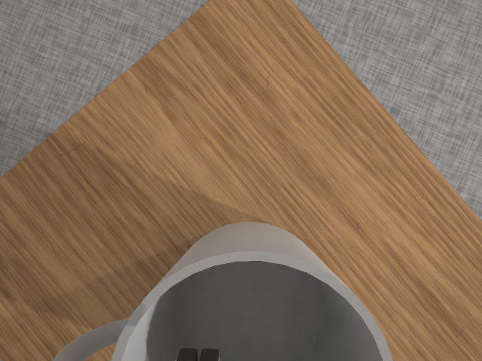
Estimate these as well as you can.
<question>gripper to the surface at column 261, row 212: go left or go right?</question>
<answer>Looks like right.</answer>
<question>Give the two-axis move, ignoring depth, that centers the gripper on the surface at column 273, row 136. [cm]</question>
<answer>That's 3.0 cm to the right and 7.6 cm up.</answer>
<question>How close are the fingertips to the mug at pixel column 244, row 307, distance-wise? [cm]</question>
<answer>Something like 10.0 cm.</answer>
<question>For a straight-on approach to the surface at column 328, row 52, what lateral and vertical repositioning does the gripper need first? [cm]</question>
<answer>You'd go 6.2 cm to the right and 12.4 cm up.</answer>
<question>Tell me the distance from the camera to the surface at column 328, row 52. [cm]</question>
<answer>Roughly 20.4 cm.</answer>
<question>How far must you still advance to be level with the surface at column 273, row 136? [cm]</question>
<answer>10.2 cm from the fingertips.</answer>
